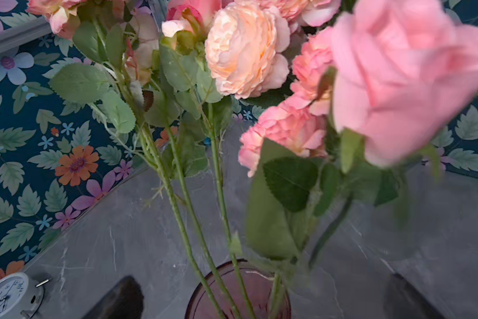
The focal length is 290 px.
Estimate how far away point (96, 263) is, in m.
0.600
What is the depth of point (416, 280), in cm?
46.1
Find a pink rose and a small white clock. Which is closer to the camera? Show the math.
Pink rose: pixel (412, 62), depth ≈ 8.9 cm
Small white clock: pixel (9, 303), depth ≈ 52.1 cm
Comparison: 8.9 < 52.1
Answer: pink rose
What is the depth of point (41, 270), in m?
0.614
